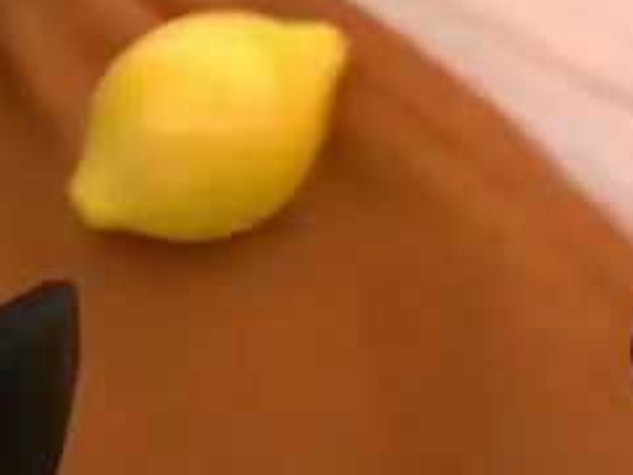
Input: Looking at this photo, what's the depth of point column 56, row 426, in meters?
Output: 0.097 meters.
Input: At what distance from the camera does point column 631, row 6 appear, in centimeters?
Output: 19.2 centimeters.
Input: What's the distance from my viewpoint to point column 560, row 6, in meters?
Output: 0.195 meters.
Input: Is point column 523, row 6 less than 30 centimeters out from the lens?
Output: Yes.
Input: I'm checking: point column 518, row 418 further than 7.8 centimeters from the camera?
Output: Yes.
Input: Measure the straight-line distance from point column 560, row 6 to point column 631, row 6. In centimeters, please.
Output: 1.5 centimeters.
